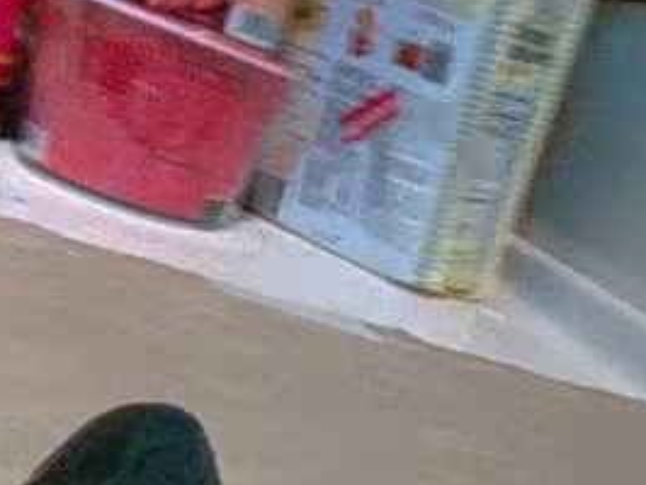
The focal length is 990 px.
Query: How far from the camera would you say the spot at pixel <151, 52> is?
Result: The distance between the lens and the spot at pixel <151, 52> is 44.4 cm.
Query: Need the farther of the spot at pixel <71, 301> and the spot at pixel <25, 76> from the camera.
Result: Of the spot at pixel <71, 301> and the spot at pixel <25, 76>, the more remote from the camera is the spot at pixel <25, 76>.
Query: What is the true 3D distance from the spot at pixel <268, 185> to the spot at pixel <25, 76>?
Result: The 3D distance between the spot at pixel <268, 185> and the spot at pixel <25, 76> comes to 14.3 cm.
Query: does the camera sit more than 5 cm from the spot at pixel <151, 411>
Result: Yes.
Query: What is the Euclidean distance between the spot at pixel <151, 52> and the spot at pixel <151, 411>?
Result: In the real scene, the spot at pixel <151, 52> and the spot at pixel <151, 411> are separated by 36.7 cm, point to point.
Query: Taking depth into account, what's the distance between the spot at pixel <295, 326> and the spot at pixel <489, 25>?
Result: Straight-line distance, the spot at pixel <295, 326> to the spot at pixel <489, 25>: 21.0 cm.
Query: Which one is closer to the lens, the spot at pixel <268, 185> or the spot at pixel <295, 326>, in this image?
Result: Of the spot at pixel <268, 185> and the spot at pixel <295, 326>, the camera is closer to the spot at pixel <295, 326>.
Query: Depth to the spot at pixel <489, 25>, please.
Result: The estimated depth of the spot at pixel <489, 25> from the camera is 49.3 cm.
